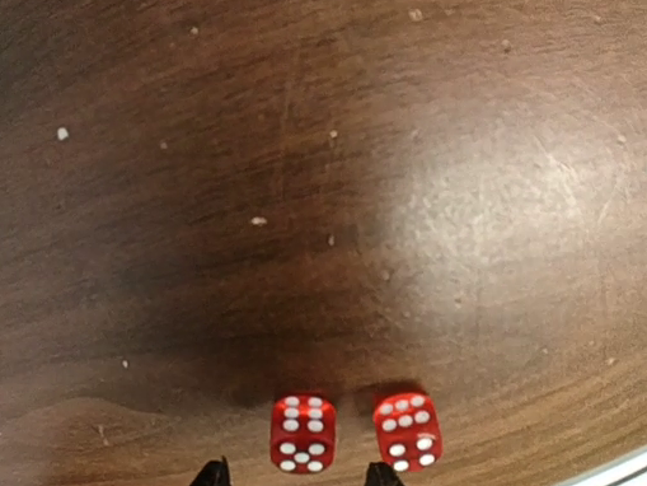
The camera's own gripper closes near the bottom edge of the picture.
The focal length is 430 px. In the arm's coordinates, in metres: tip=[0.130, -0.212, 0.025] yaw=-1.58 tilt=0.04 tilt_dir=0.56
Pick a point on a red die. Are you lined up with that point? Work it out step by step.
Red die: at (301, 431)
Going straight down, the gripper lands at: (296, 463)
Gap right in the image: about 0.001 m
Gap up in the image: about 0.008 m
Image right, in the arm's axes = (cos(yaw), sin(yaw)) = (cos(-1.58), sin(-1.58)) = (-0.009, -1.000)
Image up, in the arm's axes = (-sin(yaw), cos(yaw)) = (1.000, -0.009)
Move = gap right * image right + gap up * image up = 0.001 * (-0.009, -1.000) + 0.008 * (1.000, -0.009) = (0.008, -0.001) m
Target = tip + move = (0.130, -0.212) + (0.008, -0.001) = (0.138, -0.213) m
Length of the move = sqrt(0.008^2 + (-0.001)^2) = 0.008 m
Lined up (within 0.02 m)? 0.008 < 0.02, so yes
